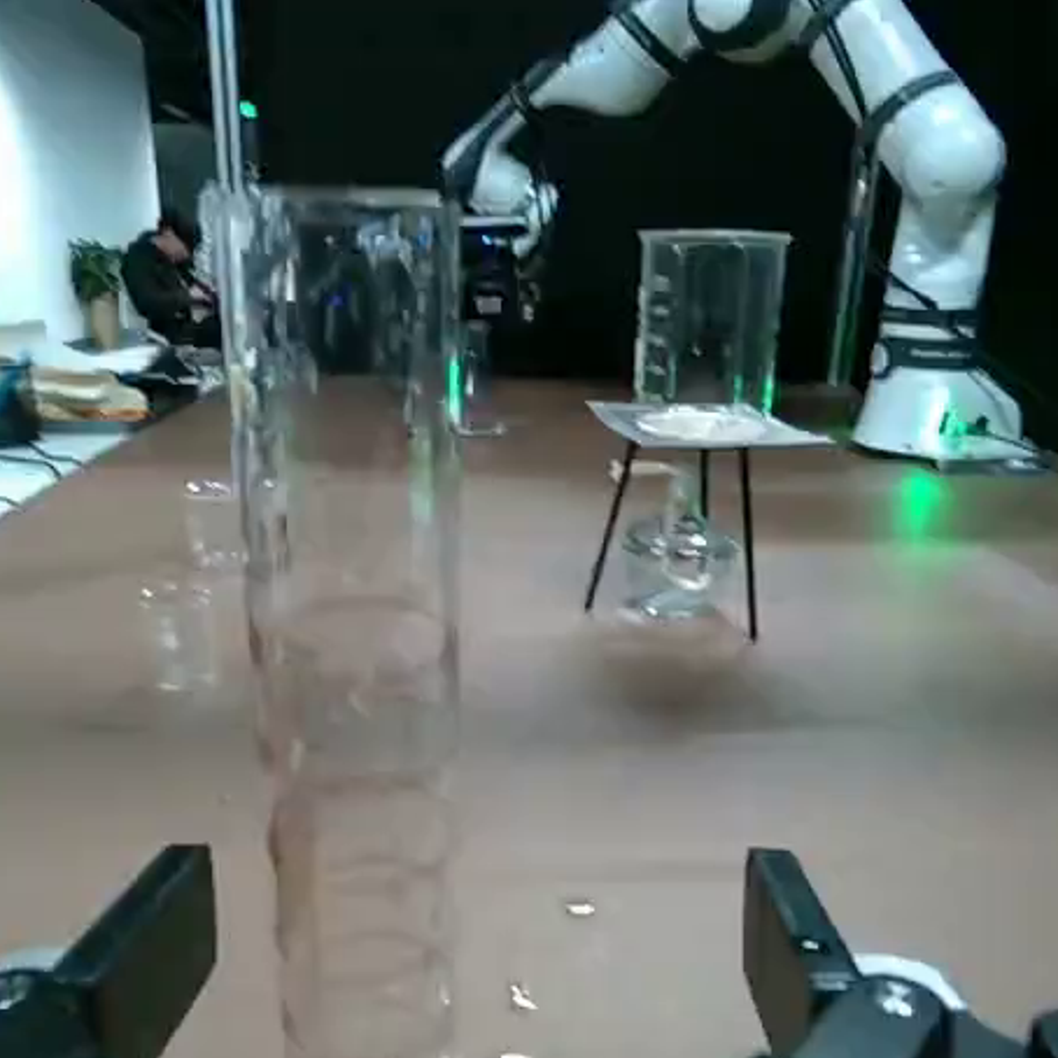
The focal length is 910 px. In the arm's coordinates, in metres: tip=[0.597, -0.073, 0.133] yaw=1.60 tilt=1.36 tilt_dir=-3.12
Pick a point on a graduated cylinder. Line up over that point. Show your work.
Graduated cylinder: pixel (357, 667)
Where the gripper would land: below the image
Gap right in the image: about -0.016 m
Gap up in the image: about -0.018 m, ignoring height (the point only appears above the landing spot because of the viewpoint)
Image right, in the arm's axes = (cos(yaw), sin(yaw)) = (cos(1.60), sin(1.60)) = (-0.029, 1.000)
Image up, in the arm's axes = (-sin(yaw), cos(yaw)) = (-1.000, -0.029)
Move = gap right * image right + gap up * image up = -0.016 * (-0.029, 1.000) + (-0.018) * (-1.000, -0.029) = (0.018, -0.015) m
Goal = tip + move = (0.597, -0.073) + (0.018, -0.015) = (0.615, -0.088) m
Distance to move = sqrt(0.018^2 + (-0.015)^2) = 0.023 m
Lined up before moving (within 0.02 m)? 0.023 >= 0.02, so no
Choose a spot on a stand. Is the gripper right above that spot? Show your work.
Stand: pixel (704, 425)
Where the gripper would land: below the image
Gap right in the image: about 0.107 m
Gap up in the image: about 0.426 m
Image right, in the arm's axes = (cos(yaw), sin(yaw)) = (cos(1.60), sin(1.60)) = (-0.029, 1.000)
Image up, in the arm's axes = (-sin(yaw), cos(yaw)) = (-1.000, -0.029)
Move = gap right * image right + gap up * image up = 0.107 * (-0.029, 1.000) + 0.426 * (-1.000, -0.029) = (-0.429, 0.095) m
Goal = tip + move = (0.597, -0.073) + (-0.429, 0.095) = (0.168, 0.022) m
Distance to move = sqrt((-0.429)^2 + 0.095^2) = 0.439 m
Lined up (within 0.02 m)? 0.439 >= 0.02, so no
